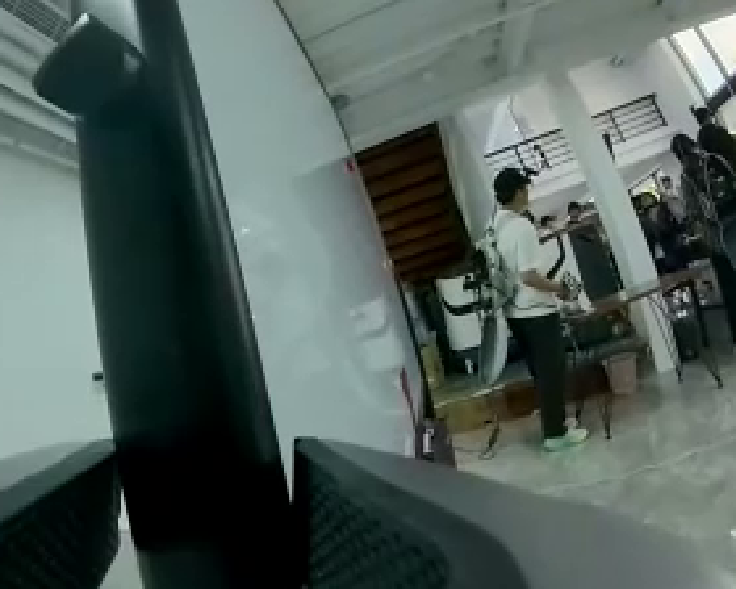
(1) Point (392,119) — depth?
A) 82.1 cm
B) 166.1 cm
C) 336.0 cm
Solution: C
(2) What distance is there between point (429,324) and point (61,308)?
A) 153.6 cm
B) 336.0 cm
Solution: B
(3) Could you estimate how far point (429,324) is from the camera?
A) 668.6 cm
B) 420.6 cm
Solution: B
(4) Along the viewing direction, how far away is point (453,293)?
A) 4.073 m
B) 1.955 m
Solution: A
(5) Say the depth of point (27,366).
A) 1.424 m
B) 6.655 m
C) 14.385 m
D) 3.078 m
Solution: A
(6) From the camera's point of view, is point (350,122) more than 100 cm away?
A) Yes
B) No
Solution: A
